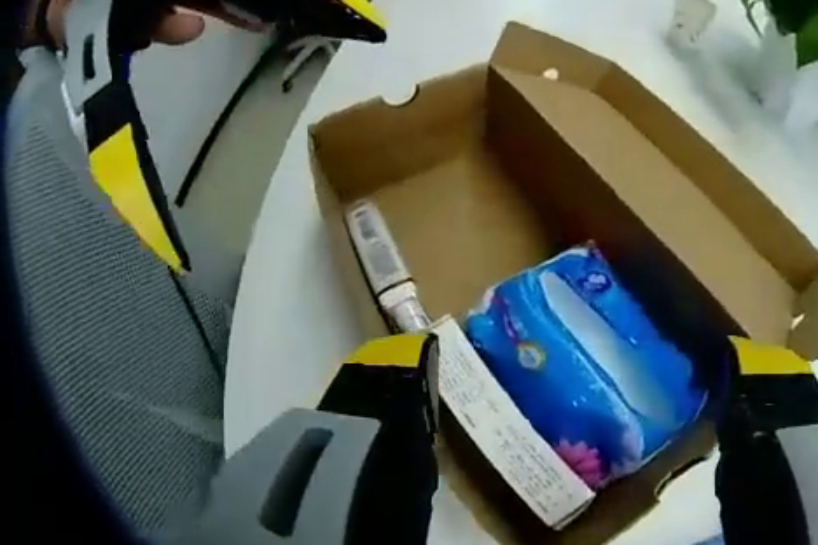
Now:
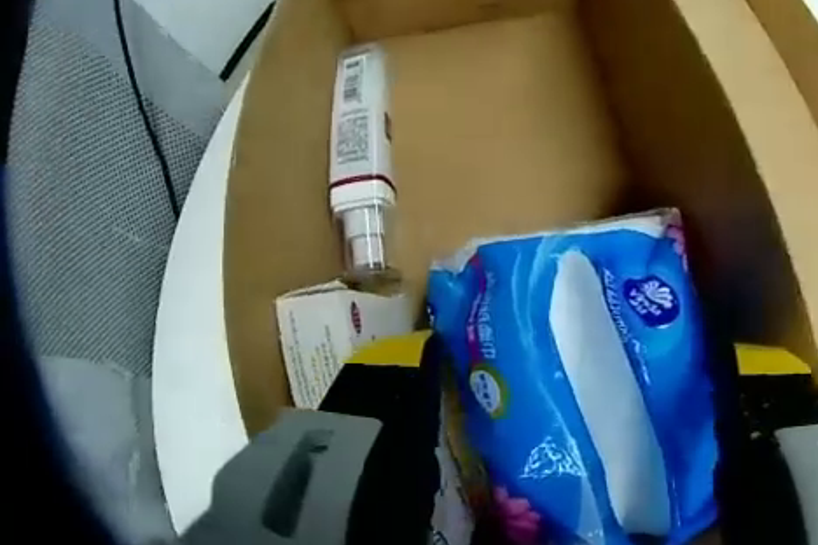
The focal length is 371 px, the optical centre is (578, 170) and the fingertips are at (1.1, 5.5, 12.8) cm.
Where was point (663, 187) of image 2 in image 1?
[580, 231]
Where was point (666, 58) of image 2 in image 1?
[556, 157]
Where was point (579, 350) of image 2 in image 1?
[571, 317]
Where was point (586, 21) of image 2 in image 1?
[495, 145]
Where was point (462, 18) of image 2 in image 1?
[416, 165]
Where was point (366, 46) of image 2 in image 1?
[359, 200]
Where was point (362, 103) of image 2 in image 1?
[379, 237]
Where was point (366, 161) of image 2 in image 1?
[398, 271]
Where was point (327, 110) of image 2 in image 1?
[352, 248]
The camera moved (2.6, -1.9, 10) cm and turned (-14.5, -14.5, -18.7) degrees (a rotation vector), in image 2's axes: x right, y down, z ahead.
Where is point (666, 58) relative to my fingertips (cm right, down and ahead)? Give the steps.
Match in image 1: (556, 157)
Lens distortion: too large to triangulate
Depth ≈ 13.6 cm
Right of the camera ≈ 3.4 cm
Down from the camera ≈ -4.3 cm
From the fingertips = (right, down, depth) - fingertips = (3.4, -4.3, 13.6) - (1.1, 5.5, 12.8) = (2.3, -9.8, 0.8) cm
Between the fingers? no
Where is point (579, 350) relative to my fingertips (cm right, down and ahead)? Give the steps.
Match in image 1: (571, 317)
Lens distortion: small
Without the rotation = (571, 317) rotated by (14.5, 14.5, 18.7) degrees = (632, 224)
Shift in y = 224 - 350 = -126 px
Pixels from centre = 224 - 170 = 54 px
Depth = (focal length × move down - pixels from centre × move ahead) / shift = (371 × (-1.9) - 54 × 10) / (-126) = (-704.9 - 540) / (-126) = -1244.9 / (-126) = 9.9 cm
Right of the camera ≈ 0.0 cm
Down from the camera ≈ 5.2 cm
From the fingertips = (right, down, depth) - fingertips = (0.0, 5.2, 9.9) - (1.1, 5.5, 12.8) = (-1.1, -0.3, -2.9) cm
Between the fingers? maybe
